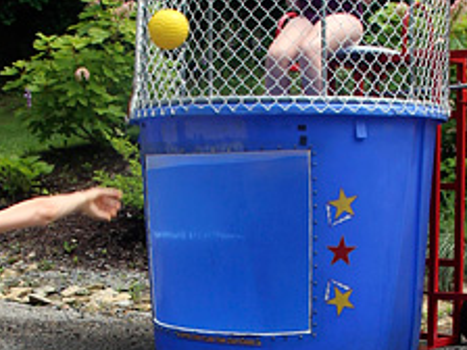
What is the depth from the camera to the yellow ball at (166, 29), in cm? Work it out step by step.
Edge pixels: (168, 8), (168, 51)
Physical size across the view: about 21.0 cm
Apparent size = 51 - 8 = 43 px
Focal length: about 1120 px
Depth = focal length * physical size / apparent size = 1120 * 21.0 / 43 = 547.0 cm
